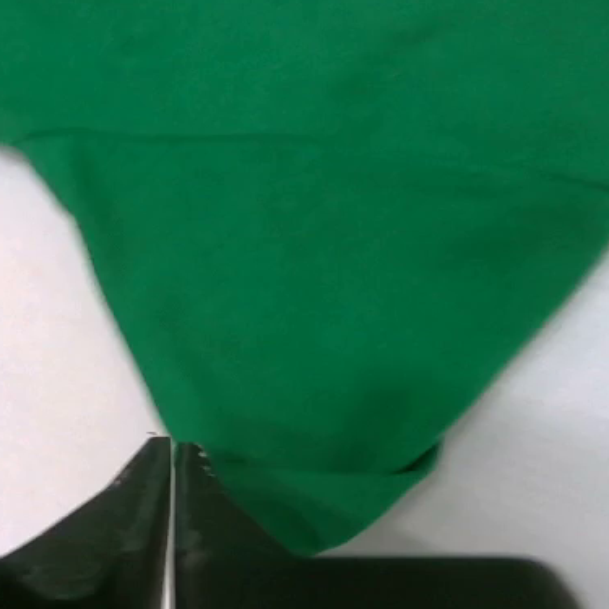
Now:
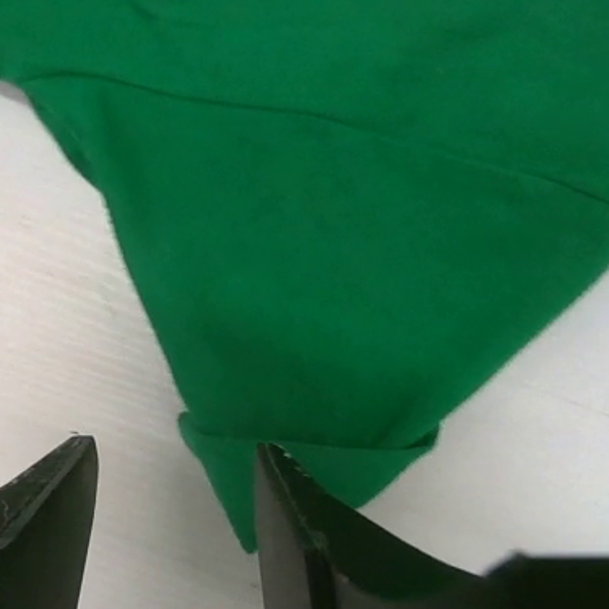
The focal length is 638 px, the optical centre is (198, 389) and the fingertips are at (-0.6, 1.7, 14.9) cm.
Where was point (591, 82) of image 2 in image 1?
[553, 61]
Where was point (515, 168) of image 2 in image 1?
[483, 162]
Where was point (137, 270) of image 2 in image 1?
[116, 307]
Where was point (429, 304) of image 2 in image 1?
[408, 314]
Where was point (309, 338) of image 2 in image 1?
[290, 359]
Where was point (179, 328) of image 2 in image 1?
[158, 362]
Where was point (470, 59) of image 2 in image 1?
[421, 59]
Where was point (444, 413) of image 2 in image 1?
[436, 434]
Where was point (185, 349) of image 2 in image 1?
[165, 382]
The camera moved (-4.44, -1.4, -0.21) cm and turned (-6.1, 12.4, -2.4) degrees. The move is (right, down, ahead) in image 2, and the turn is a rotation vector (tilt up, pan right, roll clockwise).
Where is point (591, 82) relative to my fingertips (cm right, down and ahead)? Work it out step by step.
Match in image 1: (553, 61)
Lens distortion: small
Corrected for the turn = (553, 61) rotated by (6.1, -12.4, 2.4) degrees = (418, 18)
Disparity in x = 418 - 591 = -173 px
Pixels from centre = 418 - 198 = 220 px
Depth = (focal length · move right - pixels from centre · move ahead) / disparity = (638 · (-4.44) - 220 · (-0.21)) / (-173) = (-2832.72 - (-46.2)) / (-173) = -2786.52 / (-173) = 16.1 cm
Right of the camera ≈ 10.1 cm
Down from the camera ≈ -7.9 cm
From the fingertips = (right, down, depth) - fingertips = (10.1, -7.9, 16.1) - (-0.6, 1.7, 14.9) = (10.7, -9.6, 1.2) cm
Between the fingers? no
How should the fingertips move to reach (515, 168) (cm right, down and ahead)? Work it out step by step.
Match in image 1: (483, 162)
Lens distortion: small
Corrected for the turn = (483, 162) rotated by (6.1, -12.4, 2.4) degrees = (348, 111)
Disparity in x = 348 - 515 = -167 px
Pixels from centre = 348 - 198 = 150 px
Depth = (focal length · move right - pixels from centre · move ahead) / disparity = (638 · (-4.44) - 150 · (-0.21)) / (-167) = (-2832.72 - (-31.5)) / (-167) = -2801.22 / (-167) = 16.8 cm
Right of the camera = (x - centre x) · depth / focal length = (515 - 198) · 16.8 / 638 = 8.3 cm
Down from the camera = (y - centre y) · depth / focal length = (168 - 389) · 16.8 / 638 = -5.8 cm
From the fingertips = (right, down, depth) - fingertips = (8.3, -5.8, 16.8) - (-0.6, 1.7, 14.9) = (8.9, -7.5, 1.9) cm
Between the fingers? no
